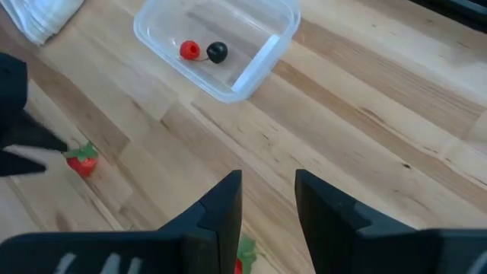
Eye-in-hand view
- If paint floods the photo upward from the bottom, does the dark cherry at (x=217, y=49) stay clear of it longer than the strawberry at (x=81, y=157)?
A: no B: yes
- B: yes
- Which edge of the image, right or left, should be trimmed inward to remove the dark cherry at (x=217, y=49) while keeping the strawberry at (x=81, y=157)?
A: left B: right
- B: right
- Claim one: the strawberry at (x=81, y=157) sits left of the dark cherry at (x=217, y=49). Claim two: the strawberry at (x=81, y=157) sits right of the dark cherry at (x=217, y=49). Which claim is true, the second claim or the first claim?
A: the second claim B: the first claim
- B: the first claim
